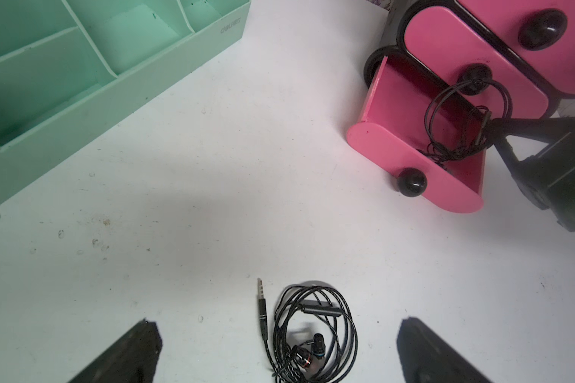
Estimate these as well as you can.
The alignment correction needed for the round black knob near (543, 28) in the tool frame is 8.7 in to the right and 4.1 in up.
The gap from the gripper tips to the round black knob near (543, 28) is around 12.0 in.
